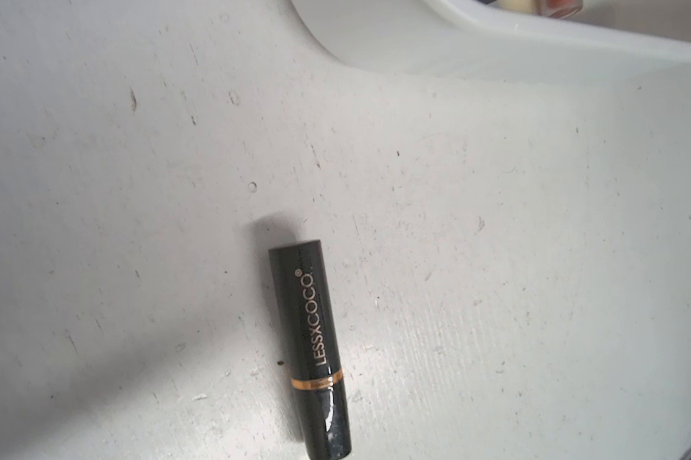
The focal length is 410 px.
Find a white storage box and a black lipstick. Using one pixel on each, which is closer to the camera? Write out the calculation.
White storage box: pixel (396, 30), depth: about 12.8 cm
Black lipstick: pixel (310, 350), depth: about 15.0 cm
Compare the depths: 12.8 < 15.0
Closer to the camera: white storage box
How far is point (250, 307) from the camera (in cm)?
15.8
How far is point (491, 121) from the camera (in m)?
0.212
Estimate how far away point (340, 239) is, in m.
0.175
